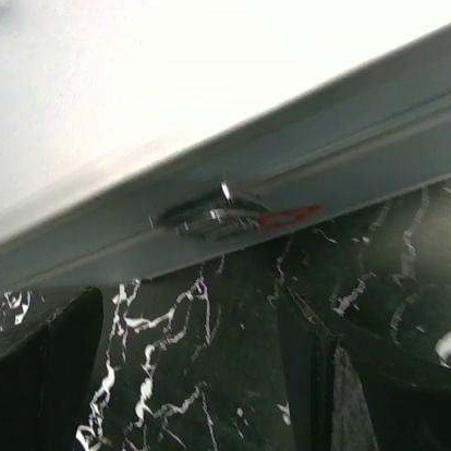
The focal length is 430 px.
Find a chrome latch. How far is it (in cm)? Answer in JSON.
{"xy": [227, 212], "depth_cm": 13.1}
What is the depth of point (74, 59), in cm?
11.1
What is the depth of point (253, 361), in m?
0.257
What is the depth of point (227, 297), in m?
0.267
